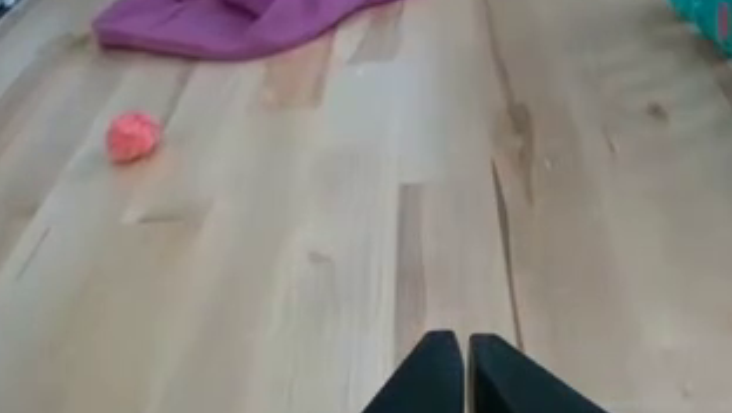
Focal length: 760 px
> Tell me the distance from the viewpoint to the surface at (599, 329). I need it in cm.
Approximately 26.4 cm.
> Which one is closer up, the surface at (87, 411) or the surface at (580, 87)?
The surface at (87, 411), by the look of it.
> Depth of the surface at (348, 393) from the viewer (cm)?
It's roughly 25.9 cm from the lens.
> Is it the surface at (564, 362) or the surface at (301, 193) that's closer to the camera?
Closer: the surface at (564, 362)
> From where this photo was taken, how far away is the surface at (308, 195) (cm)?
That's 35.7 cm.
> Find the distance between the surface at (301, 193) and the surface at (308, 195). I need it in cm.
Best guess: 0.4 cm.
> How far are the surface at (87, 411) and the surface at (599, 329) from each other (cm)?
~18.2 cm
